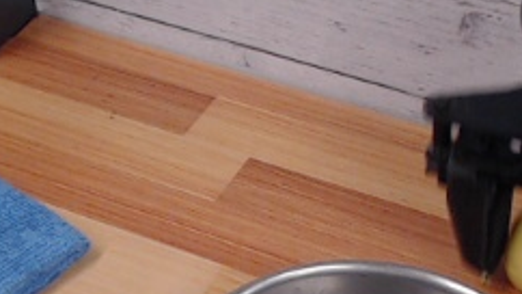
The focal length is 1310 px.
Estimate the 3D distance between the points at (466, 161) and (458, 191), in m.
0.011
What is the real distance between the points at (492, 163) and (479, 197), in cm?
1.2
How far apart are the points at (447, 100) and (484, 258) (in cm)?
6.0
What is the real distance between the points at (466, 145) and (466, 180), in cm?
1.2
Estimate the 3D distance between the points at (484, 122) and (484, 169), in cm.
1.8
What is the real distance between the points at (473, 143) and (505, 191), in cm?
3.1
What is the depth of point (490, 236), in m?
0.459
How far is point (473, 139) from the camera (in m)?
0.445
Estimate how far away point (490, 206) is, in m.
0.448
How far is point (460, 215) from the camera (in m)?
0.456
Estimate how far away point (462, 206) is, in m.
0.453
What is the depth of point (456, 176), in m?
0.445
